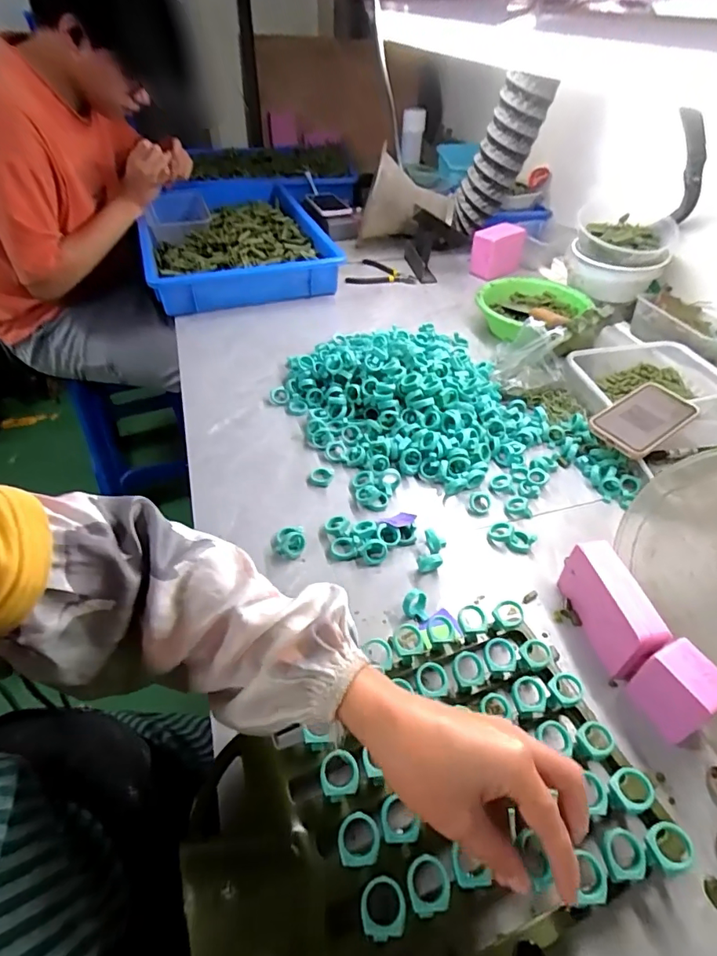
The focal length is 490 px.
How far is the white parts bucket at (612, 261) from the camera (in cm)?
90.6
